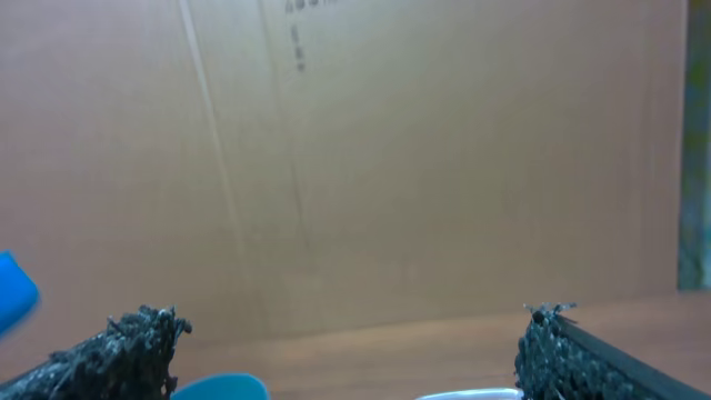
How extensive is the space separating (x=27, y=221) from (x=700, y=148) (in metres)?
1.279

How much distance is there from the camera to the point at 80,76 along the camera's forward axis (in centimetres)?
67.8

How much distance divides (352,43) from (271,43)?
0.471 ft

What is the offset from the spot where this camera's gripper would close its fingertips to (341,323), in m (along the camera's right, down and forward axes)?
(-0.021, 0.218, 0.628)

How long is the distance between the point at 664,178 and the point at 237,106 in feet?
2.499

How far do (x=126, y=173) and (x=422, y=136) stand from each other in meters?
0.577

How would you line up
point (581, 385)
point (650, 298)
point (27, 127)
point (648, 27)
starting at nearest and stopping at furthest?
point (581, 385) < point (648, 27) < point (650, 298) < point (27, 127)

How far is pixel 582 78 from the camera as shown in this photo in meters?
0.595

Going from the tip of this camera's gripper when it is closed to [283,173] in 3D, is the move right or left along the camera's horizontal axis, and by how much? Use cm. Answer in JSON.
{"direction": "left", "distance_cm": 12.8}

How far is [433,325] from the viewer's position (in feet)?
2.309

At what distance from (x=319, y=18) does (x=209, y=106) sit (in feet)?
0.835

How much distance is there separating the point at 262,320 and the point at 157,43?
0.567 metres

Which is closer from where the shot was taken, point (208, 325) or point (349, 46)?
point (349, 46)

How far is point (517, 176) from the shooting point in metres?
0.637

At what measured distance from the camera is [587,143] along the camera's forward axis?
0.615m

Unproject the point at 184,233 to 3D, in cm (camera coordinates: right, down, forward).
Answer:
(-33.5, 7.2, 71.9)

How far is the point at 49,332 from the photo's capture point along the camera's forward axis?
2.617 ft

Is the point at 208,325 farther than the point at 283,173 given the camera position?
Yes

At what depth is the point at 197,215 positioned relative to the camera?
70.8cm

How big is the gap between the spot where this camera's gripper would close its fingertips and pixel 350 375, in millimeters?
572

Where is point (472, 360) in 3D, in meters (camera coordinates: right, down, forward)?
(0.196, 0.265, 0.583)

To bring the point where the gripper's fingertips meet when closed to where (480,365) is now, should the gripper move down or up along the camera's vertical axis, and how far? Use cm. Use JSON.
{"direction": "down", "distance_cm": 23.2}

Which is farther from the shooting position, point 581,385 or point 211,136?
point 211,136

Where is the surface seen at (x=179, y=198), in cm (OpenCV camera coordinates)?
(-33.9, 0.1, 70.4)

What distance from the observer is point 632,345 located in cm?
55.1

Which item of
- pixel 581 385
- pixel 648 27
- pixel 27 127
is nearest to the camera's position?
pixel 581 385

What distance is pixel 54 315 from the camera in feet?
2.583
